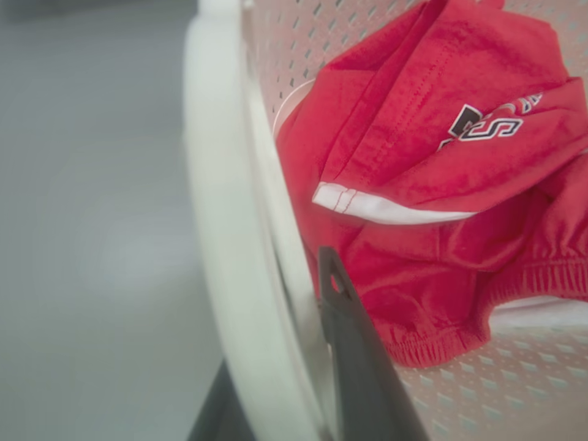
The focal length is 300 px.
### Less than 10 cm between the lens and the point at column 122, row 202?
nope

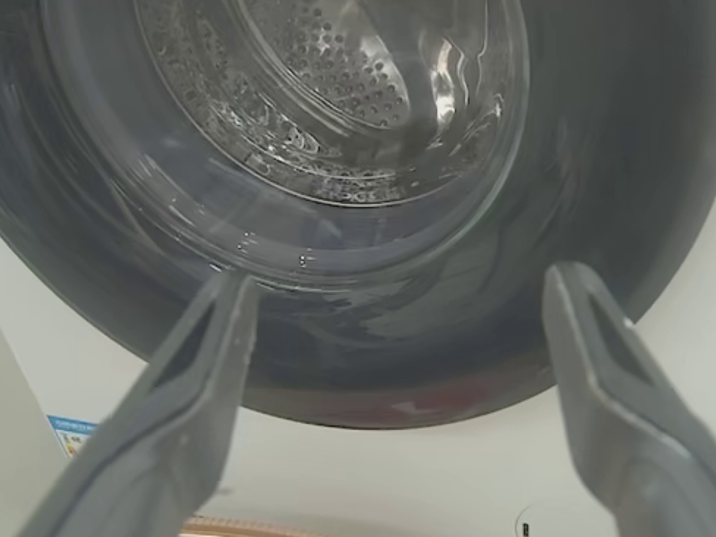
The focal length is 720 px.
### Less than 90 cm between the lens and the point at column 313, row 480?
yep

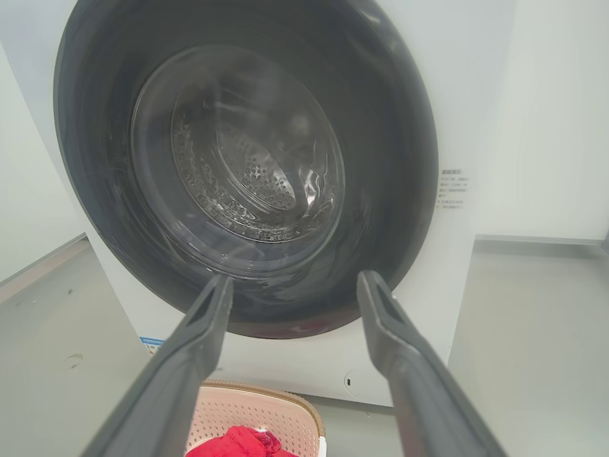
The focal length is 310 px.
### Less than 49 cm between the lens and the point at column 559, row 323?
nope

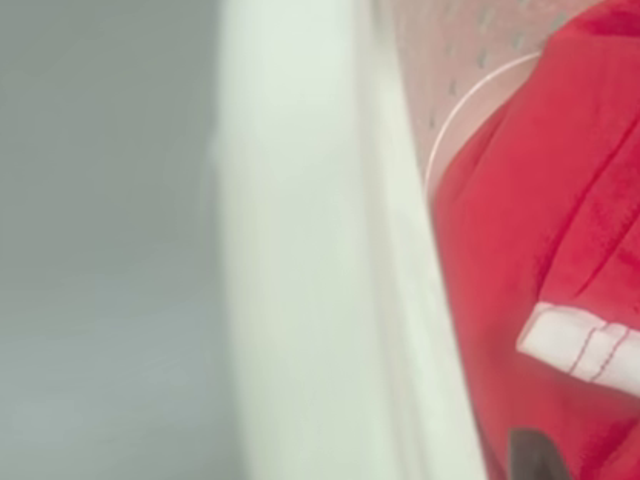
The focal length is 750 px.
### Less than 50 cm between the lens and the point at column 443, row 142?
yep

